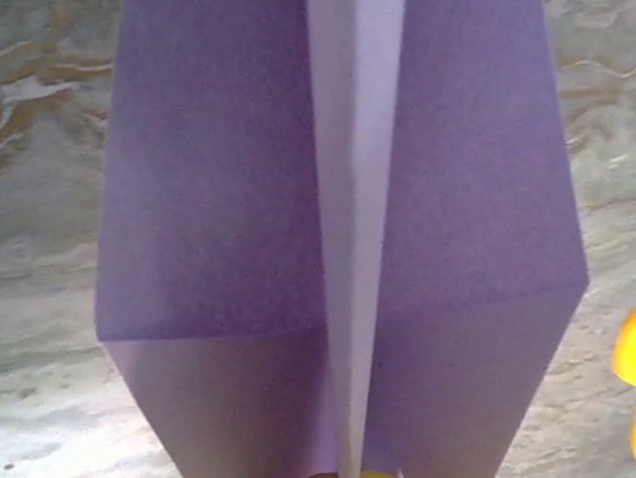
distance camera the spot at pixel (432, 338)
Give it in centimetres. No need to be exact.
It's 7 centimetres away.

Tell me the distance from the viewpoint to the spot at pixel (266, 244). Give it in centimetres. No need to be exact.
Its depth is about 6 centimetres.

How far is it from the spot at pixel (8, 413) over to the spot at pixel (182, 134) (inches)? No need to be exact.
About 3 inches.

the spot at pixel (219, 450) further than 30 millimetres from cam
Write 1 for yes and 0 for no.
1

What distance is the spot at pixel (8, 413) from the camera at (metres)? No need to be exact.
It's roughly 0.11 metres from the lens.

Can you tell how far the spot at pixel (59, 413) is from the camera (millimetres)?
Approximately 117 millimetres.

